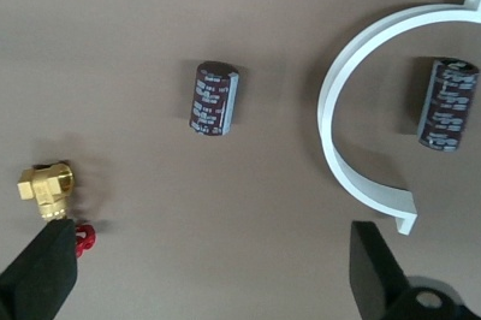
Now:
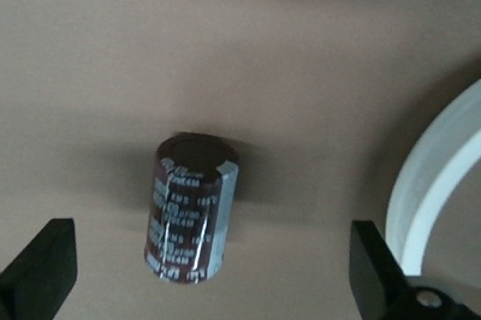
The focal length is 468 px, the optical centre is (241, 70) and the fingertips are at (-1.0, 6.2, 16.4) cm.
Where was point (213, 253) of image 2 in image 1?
[226, 119]
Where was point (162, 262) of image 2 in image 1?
[200, 124]
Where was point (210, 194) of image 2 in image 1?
[225, 86]
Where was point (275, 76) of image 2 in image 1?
[257, 30]
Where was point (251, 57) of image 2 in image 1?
[245, 21]
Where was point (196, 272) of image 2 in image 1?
[217, 130]
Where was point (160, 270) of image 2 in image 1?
[198, 129]
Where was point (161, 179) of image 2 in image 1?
[200, 80]
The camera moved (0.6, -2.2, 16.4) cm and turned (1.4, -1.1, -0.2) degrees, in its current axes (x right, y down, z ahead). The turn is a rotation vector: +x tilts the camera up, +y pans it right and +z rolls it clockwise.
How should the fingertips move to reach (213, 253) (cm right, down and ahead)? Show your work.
Match in image 1: (226, 119)
Lens distortion: small
With the camera's turn undone = (226, 119) rotated by (-1.4, 1.1, 0.2) degrees = (235, 131)
Parallax in y = 131 - 253 = -122 px
Pixels from centre = 131 - 70 = 61 px
Depth = (focal length × move down - pixels from centre × move ahead) / parallax = (468 × (-2.2) - 61 × 16.4) / (-122) = (-1029.6 - 1000.4) / (-122) = -2030 / (-122) = 16.6 cm
Right of the camera = (x - centre x) × depth / focal length = (213 - 241) × 16.6 / 468 = -1.0 cm
Down from the camera = (y - centre y) × depth / focal length = (253 - 70) × 16.6 / 468 = 6.5 cm
From the fingertips = (right, down, depth) - fingertips = (-1.0, 6.5, 16.6) - (-1.0, 6.2, 16.4) = (0.0, 0.3, 0.2) cm
Would closing now pinch that exact spot? yes
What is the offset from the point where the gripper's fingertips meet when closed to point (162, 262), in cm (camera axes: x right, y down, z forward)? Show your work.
Match in image 1: (200, 124)
Lens distortion: small
With the camera's turn undone = (200, 124) rotated by (-1.4, 1.1, 0.2) degrees = (209, 135)
Parallax in y = 135 - 262 = -127 px
Pixels from centre = 135 - 70 = 65 px
Depth = (focal length × move down - pixels from centre × move ahead) / parallax = (468 × (-2.2) - 65 × 16.4) / (-127) = (-1029.6 - 1066) / (-127) = -2095.6 / (-127) = 16.5 cm
Right of the camera = (x - centre x) × depth / focal length = (162 - 241) × 16.5 / 468 = -2.8 cm
Down from the camera = (y - centre y) × depth / focal length = (262 - 70) × 16.5 / 468 = 6.8 cm
From the fingertips = (right, down, depth) - fingertips = (-2.8, 6.8, 16.5) - (-1.0, 6.2, 16.4) = (-1.8, 0.6, 0.1) cm
Would closing now pinch that exact spot? yes
